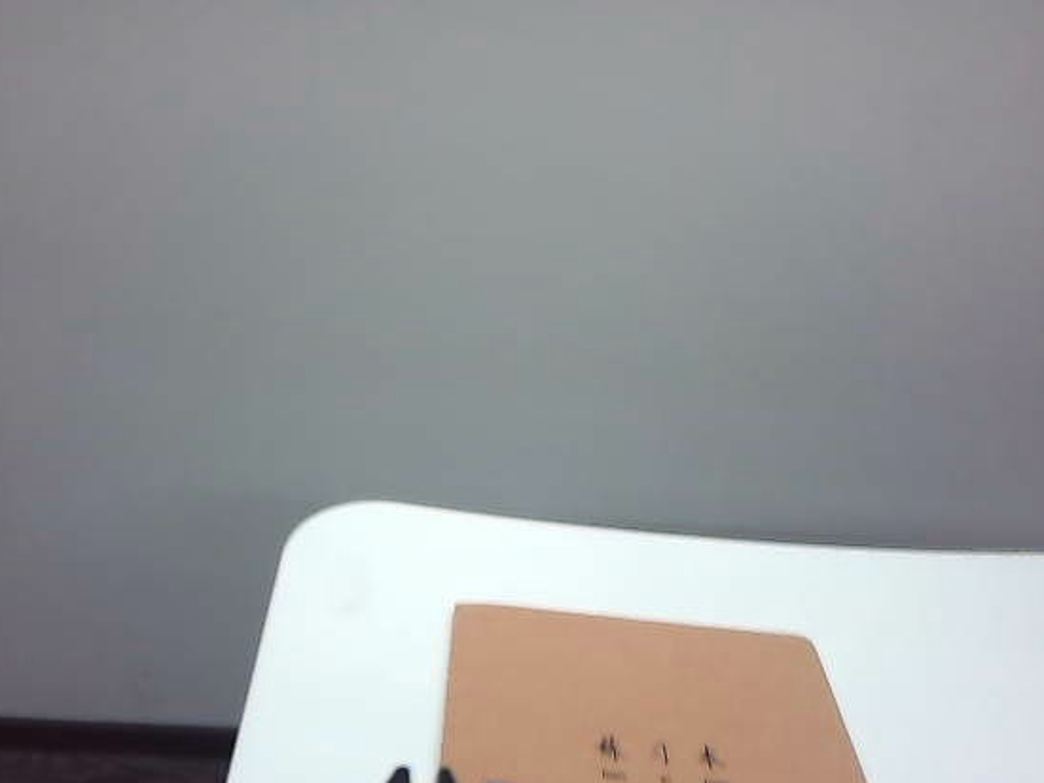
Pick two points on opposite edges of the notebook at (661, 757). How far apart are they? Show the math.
Real size ≈ 17.7 cm
Endpoints: (444, 757), (855, 757)
Size in pixels = 855 − 444 = 411 px
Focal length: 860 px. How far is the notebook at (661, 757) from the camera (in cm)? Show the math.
Distance = focal length × real size ÷ size in pixels = 860 × 17.7 ÷ 411 = 37.0 cm
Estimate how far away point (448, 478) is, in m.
0.90
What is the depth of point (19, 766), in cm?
114.4
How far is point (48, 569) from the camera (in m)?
0.96
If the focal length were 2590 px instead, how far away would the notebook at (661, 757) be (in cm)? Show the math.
Distance = focal length × real size ÷ size in pixels = 2590 × 17.7 ÷ 411 = 111.5 cm
